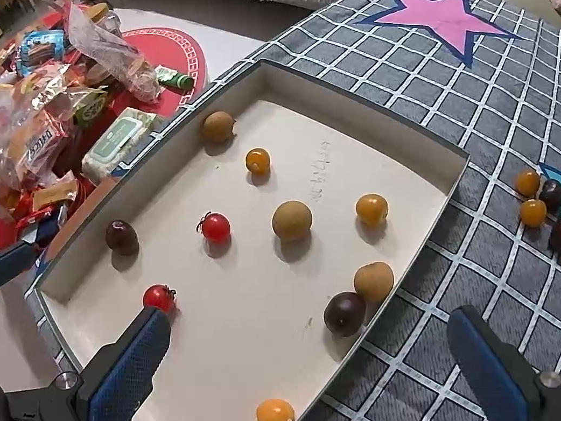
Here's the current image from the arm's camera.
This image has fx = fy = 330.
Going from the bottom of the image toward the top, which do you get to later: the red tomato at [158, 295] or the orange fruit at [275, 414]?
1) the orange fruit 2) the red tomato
2
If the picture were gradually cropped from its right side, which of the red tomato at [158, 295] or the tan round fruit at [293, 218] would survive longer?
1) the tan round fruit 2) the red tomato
2
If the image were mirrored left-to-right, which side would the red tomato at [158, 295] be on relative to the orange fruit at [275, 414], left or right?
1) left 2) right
2
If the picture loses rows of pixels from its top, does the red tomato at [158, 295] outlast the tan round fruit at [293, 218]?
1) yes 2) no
1
